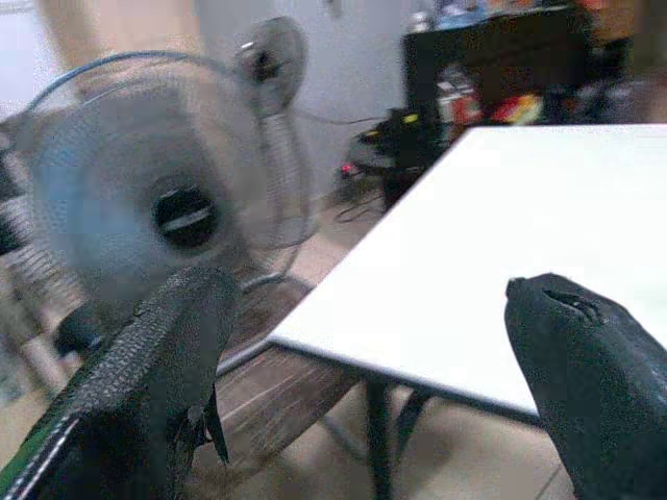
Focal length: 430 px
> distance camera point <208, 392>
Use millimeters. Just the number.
84
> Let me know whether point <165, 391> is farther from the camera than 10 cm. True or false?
false
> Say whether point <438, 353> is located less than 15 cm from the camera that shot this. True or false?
false
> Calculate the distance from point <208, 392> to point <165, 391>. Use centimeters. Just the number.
2.0
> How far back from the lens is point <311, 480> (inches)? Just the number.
37.4
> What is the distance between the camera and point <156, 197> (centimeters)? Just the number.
59.9
